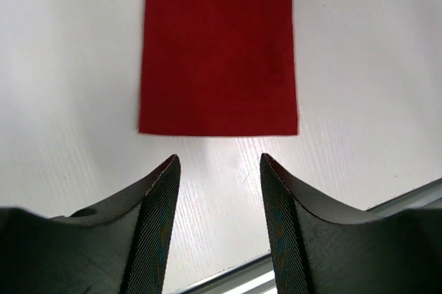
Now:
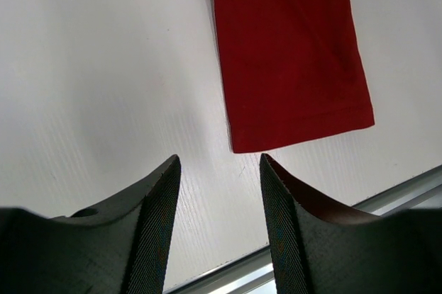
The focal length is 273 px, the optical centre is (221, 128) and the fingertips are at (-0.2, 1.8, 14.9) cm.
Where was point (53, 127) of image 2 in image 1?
[65, 129]
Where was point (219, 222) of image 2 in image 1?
[223, 227]
